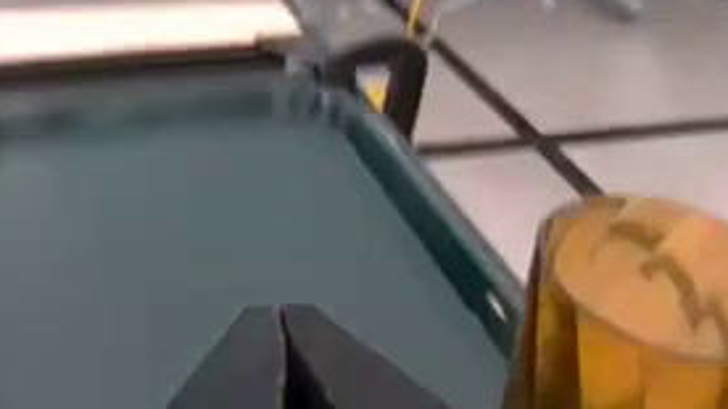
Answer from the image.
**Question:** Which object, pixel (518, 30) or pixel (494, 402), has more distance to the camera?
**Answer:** Pixel (518, 30).

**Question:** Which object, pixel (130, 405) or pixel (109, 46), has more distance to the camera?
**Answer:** Pixel (109, 46).

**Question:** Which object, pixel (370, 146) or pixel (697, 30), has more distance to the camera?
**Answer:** Pixel (697, 30).

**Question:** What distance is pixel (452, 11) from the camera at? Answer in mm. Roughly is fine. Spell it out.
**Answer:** Two thousand eight hundred seventy-one millimetres.

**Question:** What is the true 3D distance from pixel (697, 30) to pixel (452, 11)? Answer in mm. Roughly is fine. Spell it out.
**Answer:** Seven hundred eighty millimetres.

